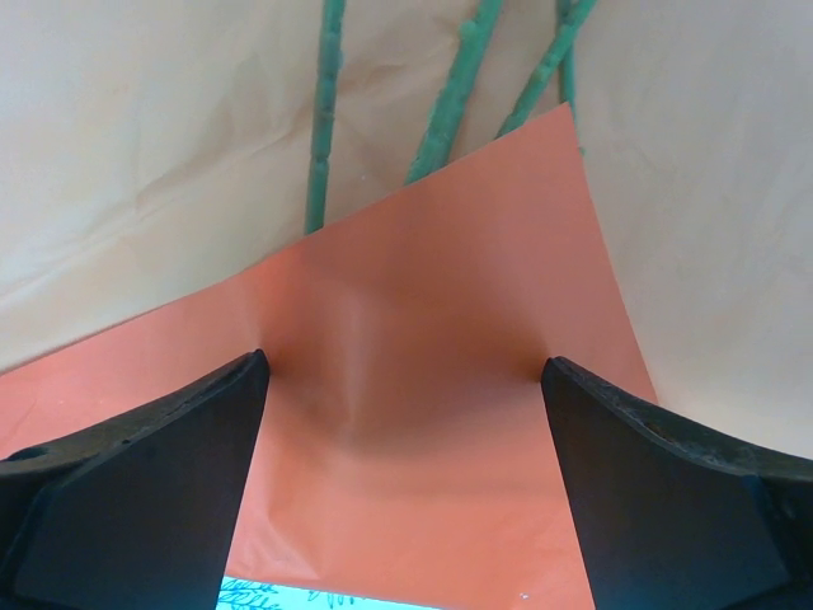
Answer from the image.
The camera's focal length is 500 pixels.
**Question:** Give me the fingertip distance to the orange paper at [404, 479]. (in cm)
**Answer:** Approximately 5.0 cm

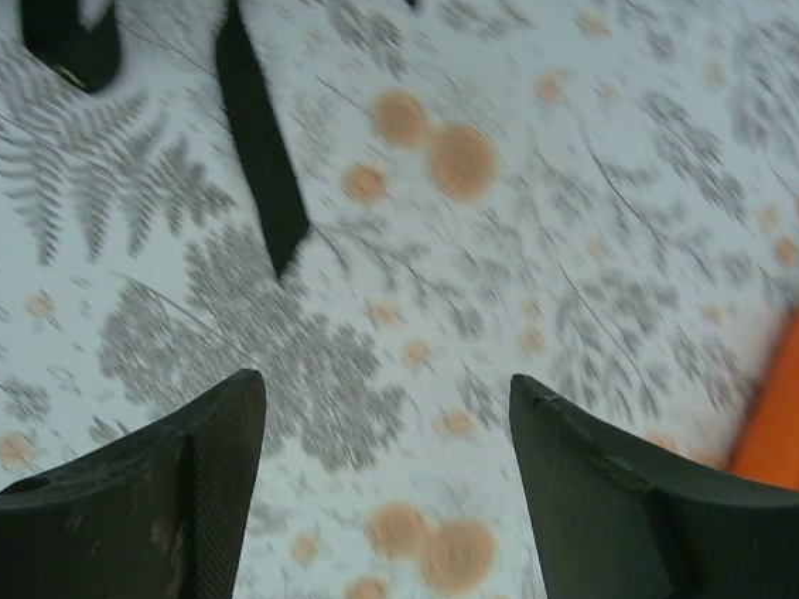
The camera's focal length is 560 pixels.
**Question:** Give me the fingertip distance to the orange paper at [789, 438]. (in cm)
**Answer:** Approximately 30.3 cm

